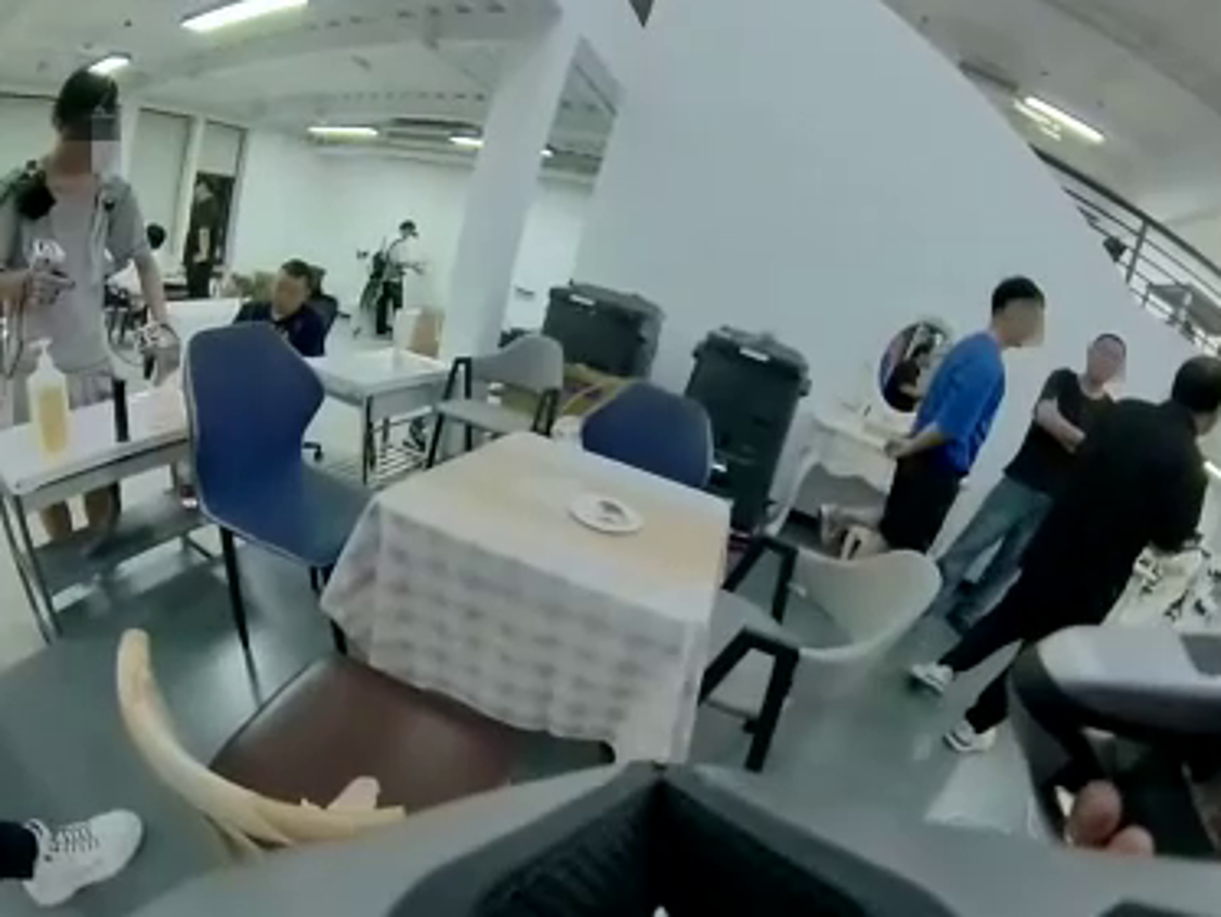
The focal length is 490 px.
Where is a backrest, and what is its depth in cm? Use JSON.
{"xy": [256, 394], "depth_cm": 99.4}
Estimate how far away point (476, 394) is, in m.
2.248
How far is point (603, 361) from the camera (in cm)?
243.2
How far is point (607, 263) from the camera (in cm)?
291.3
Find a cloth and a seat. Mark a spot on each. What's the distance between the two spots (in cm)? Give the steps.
Cloth: pixel (476, 591), depth ≈ 81.0 cm
Seat: pixel (649, 427), depth ≈ 158.1 cm
Difference across the image ≈ 51.3 cm
Depth difference = 158.1 - 81.0 = 77.1 cm
Total distance = sqrt(difference across the image^2 + depth difference^2) = sqrt(51.3^2 + 77.1^2) = 92.6 cm
